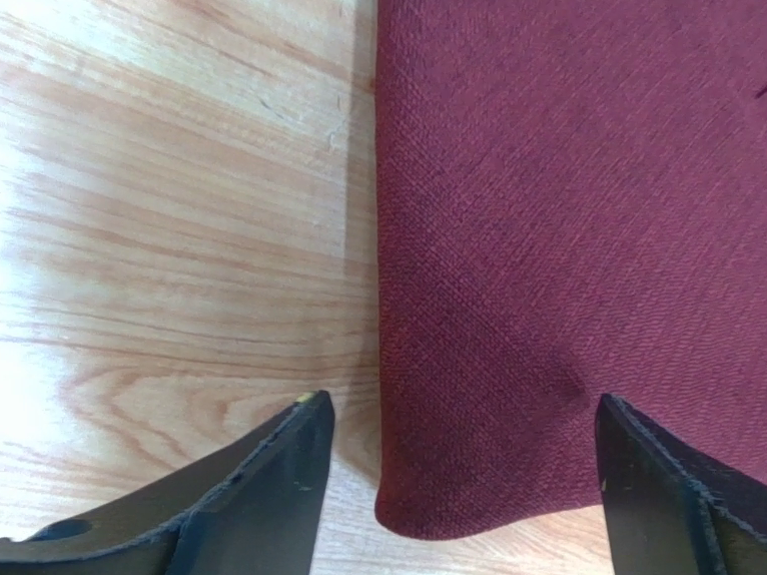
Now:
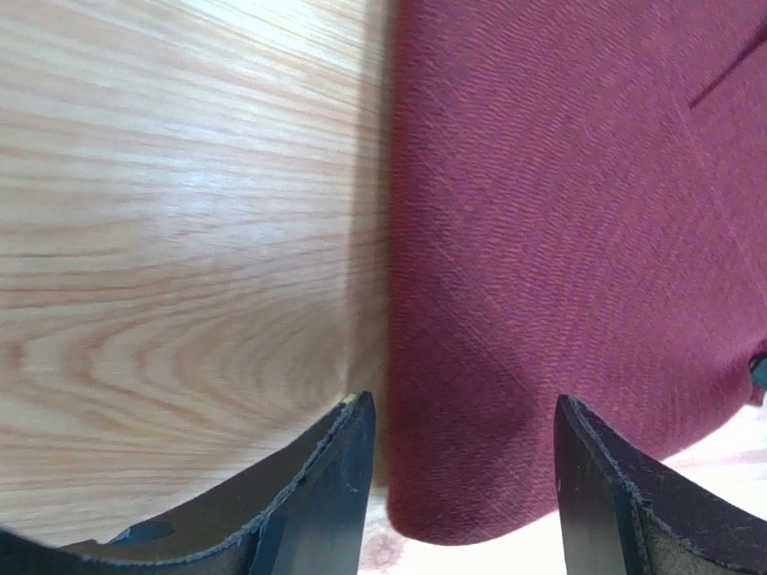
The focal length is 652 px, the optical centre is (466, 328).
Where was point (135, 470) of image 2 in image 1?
hidden
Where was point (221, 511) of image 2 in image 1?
on the gripper
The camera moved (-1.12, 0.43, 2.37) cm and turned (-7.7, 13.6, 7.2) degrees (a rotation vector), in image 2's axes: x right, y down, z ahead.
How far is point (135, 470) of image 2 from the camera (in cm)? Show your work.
Match in image 1: hidden, so can't triangulate
Depth by eye: about 12.9 cm
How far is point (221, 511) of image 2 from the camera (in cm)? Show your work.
Match in image 1: it moves with the camera, so can't triangulate
Depth by eye: about 8.1 cm
